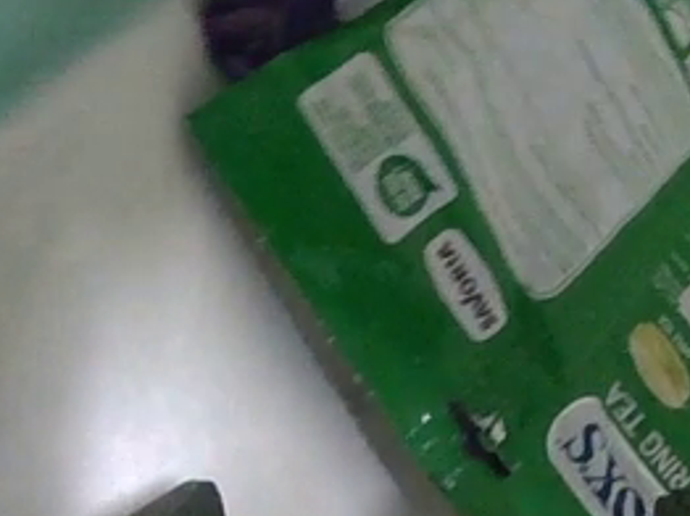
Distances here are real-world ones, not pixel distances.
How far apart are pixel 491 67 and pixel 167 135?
60 mm

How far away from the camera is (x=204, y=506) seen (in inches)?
5.51

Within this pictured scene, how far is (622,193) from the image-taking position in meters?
0.204

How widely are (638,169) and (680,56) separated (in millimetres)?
28

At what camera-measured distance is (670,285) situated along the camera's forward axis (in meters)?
0.208

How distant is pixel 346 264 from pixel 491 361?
0.033m

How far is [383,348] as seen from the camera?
0.588ft

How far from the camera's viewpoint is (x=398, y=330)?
7.08 inches

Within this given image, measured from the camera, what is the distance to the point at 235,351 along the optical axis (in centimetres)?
17.5

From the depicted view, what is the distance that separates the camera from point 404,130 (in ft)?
0.586

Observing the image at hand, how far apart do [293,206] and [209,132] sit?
0.056 ft

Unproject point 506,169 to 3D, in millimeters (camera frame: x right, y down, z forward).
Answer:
(30, -16, 190)

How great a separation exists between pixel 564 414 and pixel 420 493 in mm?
31

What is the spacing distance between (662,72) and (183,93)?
0.101 m

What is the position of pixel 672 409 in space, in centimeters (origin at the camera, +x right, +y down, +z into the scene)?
(6.7, 3.1, 20.4)

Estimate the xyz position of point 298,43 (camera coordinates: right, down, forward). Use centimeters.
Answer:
(-0.7, -3.5, 17.6)

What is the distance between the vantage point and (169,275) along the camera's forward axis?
166 mm

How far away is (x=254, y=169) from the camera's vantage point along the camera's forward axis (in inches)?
6.66

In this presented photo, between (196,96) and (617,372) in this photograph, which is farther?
(617,372)
